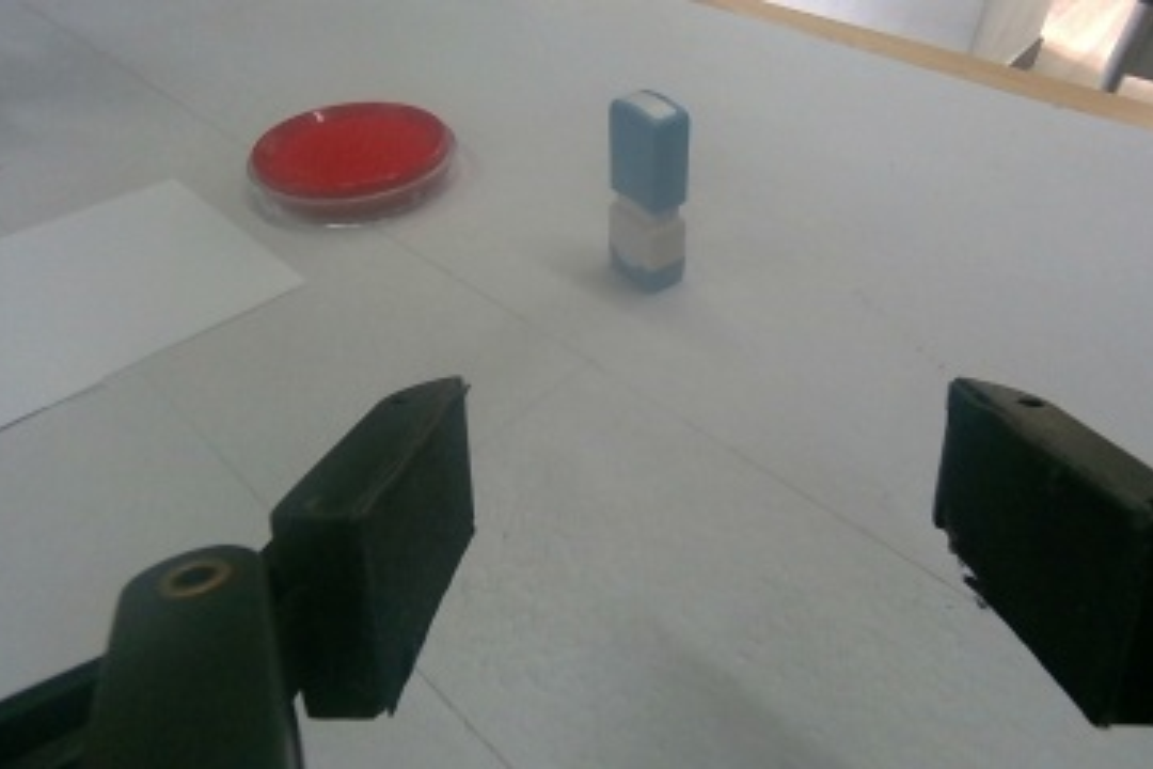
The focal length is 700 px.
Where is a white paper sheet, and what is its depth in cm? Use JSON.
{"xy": [113, 280], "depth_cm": 23.6}
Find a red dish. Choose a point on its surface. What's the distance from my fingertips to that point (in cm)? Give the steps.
Where the fingertips would meet: at (697, 424), depth ≈ 11.2 cm
Red dish: at (347, 161), depth ≈ 27.3 cm
Forward = object depth - fingertip depth = 27.3 - 11.2 = 16.1 cm
Right of the fingertips ≈ -12.5 cm
Down from the fingertips ≈ -9.4 cm
Straight-line distance = √(forward² + right² + down²) = √(16.1² + (-12.5)² + (-9.4)²) = 22.4 cm
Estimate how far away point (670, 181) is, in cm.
21.1
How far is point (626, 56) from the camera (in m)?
0.389
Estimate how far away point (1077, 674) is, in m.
0.074
